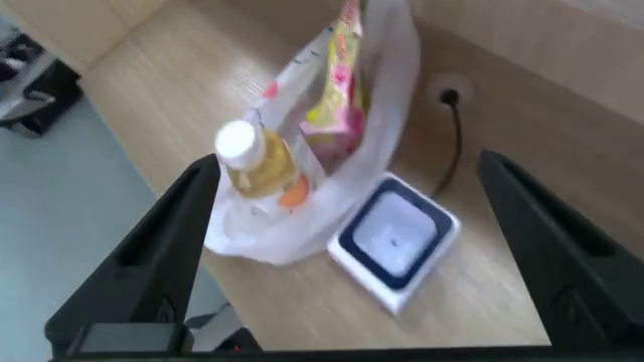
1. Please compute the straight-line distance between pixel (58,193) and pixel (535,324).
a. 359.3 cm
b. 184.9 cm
b
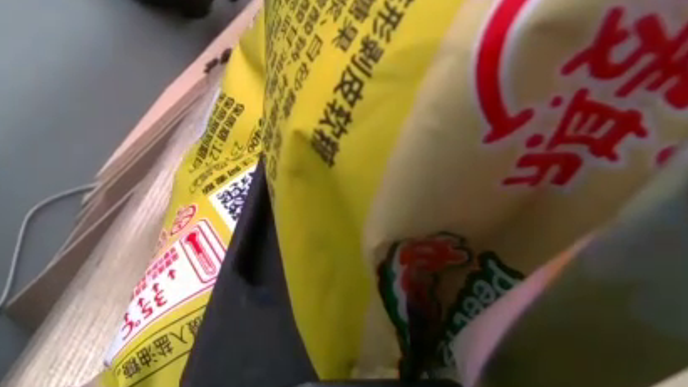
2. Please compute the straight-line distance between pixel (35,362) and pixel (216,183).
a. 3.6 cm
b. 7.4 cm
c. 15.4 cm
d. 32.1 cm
d
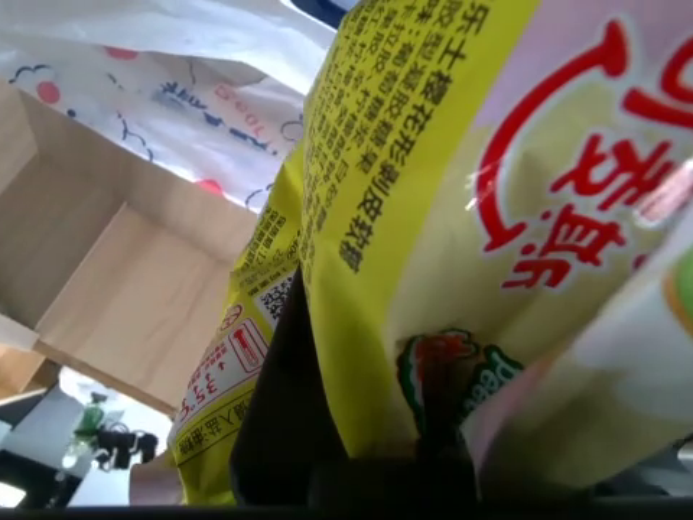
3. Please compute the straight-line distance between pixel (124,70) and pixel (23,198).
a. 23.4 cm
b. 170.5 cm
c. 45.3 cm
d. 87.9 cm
c
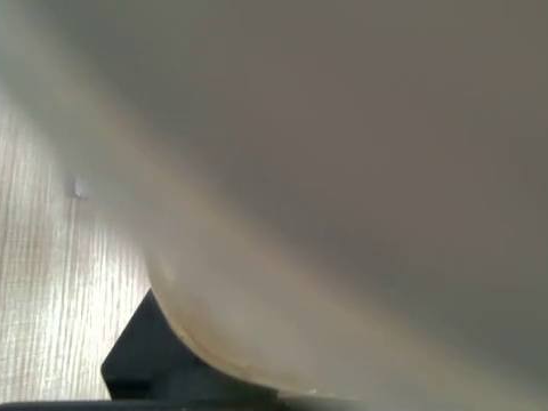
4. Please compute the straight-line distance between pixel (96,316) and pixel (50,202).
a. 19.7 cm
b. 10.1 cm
b
